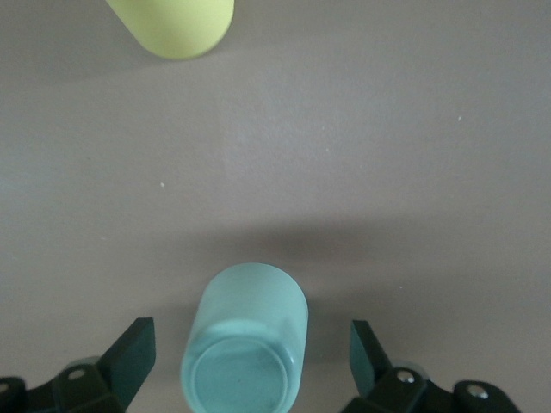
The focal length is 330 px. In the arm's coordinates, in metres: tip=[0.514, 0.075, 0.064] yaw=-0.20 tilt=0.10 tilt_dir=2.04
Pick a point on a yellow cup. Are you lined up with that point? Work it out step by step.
Yellow cup: pixel (175, 29)
Going straight down, the gripper lands at: (255, 329)
Error right in the picture ≈ -0.049 m
Error up in the picture ≈ 0.161 m
Picture right, in the arm's axes = (cos(yaw), sin(yaw)) = (cos(-0.20), sin(-0.20)) = (0.980, -0.199)
Picture up, in the arm's axes = (-sin(yaw), cos(yaw)) = (0.199, 0.980)
Move = error right * picture right + error up * picture up = -0.049 * (0.980, -0.199) + 0.161 * (0.199, 0.980) = (-0.016, 0.168) m
Target = tip + move = (0.514, 0.075) + (-0.016, 0.168) = (0.498, 0.243) m
Length of the move = sqrt((-0.016)^2 + 0.168^2) = 0.169 m
Lined up (within 0.02 m)? 0.169 >= 0.02, so no
